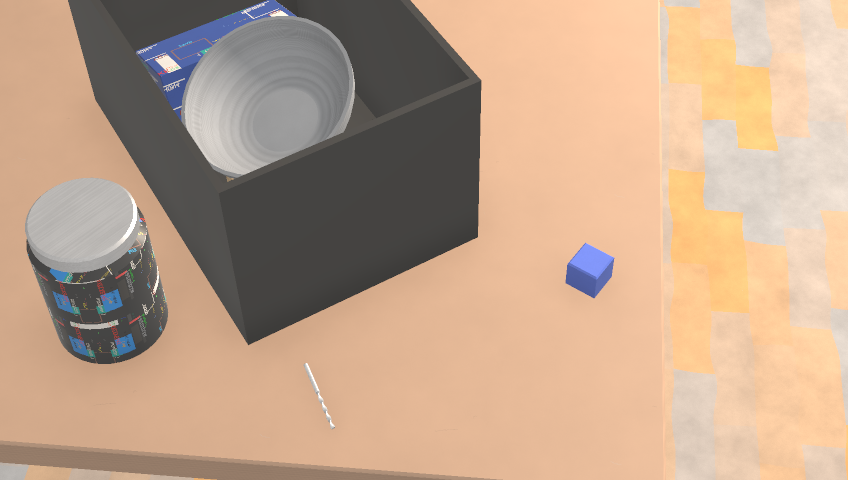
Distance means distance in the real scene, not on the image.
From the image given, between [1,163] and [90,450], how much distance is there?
296 millimetres

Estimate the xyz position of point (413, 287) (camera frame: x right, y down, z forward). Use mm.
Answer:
(-8, 36, 1068)

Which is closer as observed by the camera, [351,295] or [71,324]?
[71,324]

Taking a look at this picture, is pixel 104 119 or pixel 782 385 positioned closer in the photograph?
pixel 104 119

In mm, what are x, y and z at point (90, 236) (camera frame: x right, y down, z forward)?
(-225, -2, 945)

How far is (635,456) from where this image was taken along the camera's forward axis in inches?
38.23

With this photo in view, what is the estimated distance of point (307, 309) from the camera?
1045 mm

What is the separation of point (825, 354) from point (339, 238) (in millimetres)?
1206

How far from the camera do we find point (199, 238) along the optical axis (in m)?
1.03

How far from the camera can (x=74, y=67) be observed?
1.23 m

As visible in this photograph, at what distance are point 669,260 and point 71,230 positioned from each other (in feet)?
4.36

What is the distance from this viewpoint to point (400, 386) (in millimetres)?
1011

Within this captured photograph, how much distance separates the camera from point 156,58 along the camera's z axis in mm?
1114

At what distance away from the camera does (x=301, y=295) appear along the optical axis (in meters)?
1.03

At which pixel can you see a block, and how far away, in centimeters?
(589,270), 104.3 centimeters

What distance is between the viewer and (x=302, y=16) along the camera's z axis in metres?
1.24

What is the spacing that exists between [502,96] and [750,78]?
1.28 meters

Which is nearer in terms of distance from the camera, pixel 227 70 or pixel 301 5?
pixel 227 70
